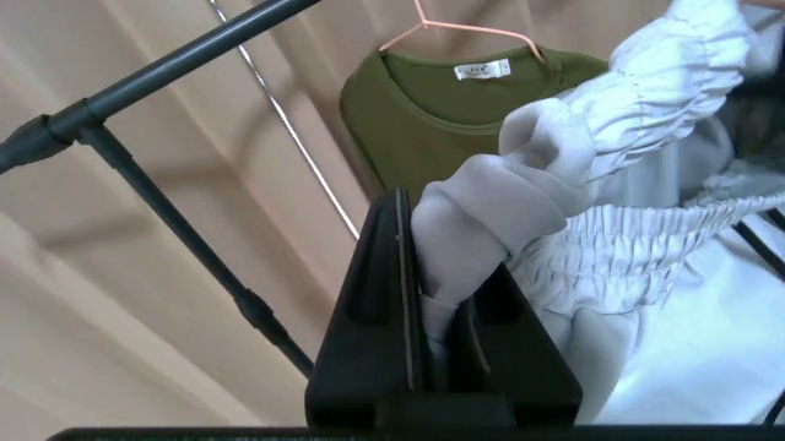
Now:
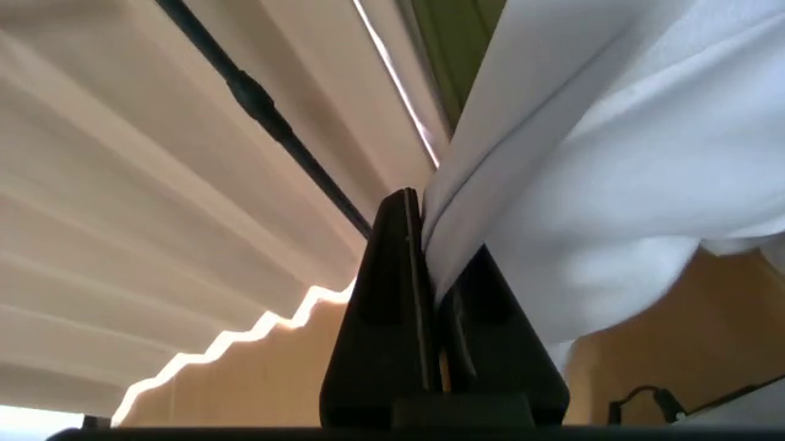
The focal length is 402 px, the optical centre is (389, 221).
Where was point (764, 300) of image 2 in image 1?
out of view
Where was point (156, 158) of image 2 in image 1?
[152, 349]
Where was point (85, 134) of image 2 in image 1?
[92, 330]
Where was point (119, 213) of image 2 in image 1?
[104, 403]
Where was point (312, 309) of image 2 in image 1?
out of view
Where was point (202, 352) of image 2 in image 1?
out of view
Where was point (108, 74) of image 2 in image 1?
[127, 281]
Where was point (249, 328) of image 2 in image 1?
out of view
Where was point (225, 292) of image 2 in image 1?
out of view
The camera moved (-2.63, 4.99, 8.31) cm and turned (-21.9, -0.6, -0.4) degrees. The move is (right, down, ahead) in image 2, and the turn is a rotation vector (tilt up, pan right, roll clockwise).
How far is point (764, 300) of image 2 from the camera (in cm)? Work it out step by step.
In image 1: out of view, so can't triangulate
Depth ≈ 82.9 cm
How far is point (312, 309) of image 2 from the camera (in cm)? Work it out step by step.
In image 1: out of view, so can't triangulate
Depth ≈ 126.6 cm
